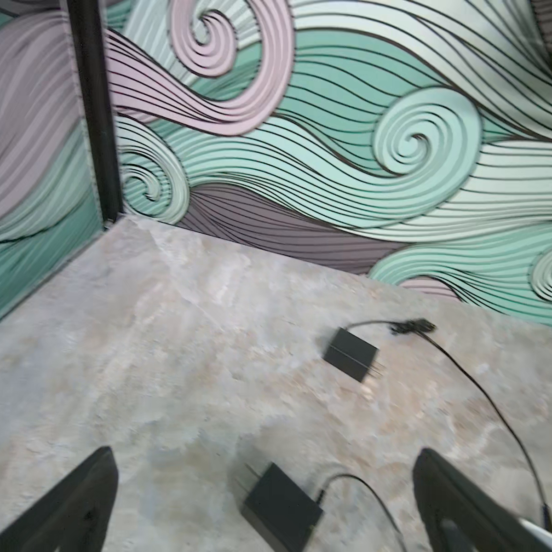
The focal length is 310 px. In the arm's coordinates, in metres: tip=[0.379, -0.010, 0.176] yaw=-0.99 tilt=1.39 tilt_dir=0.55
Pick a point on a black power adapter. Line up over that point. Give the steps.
Black power adapter: at (282, 507)
Spot straight below the gripper: below the image
Error right in the image: about 0.039 m
Error up in the image: about 0.039 m
Image right, in the arm's axes = (cos(yaw), sin(yaw)) = (cos(-0.99), sin(-0.99)) = (0.549, -0.836)
Image up, in the arm's axes = (-sin(yaw), cos(yaw)) = (0.836, 0.549)
Move = error right * image right + error up * image up = 0.039 * (0.549, -0.836) + 0.039 * (0.836, 0.549) = (0.054, -0.011) m
New position = tip + move = (0.379, -0.010) + (0.054, -0.011) = (0.433, -0.021) m
Distance to move = sqrt(0.054^2 + (-0.011)^2) = 0.055 m
Lined up already (within 0.02 m)? 0.055 >= 0.02, so no
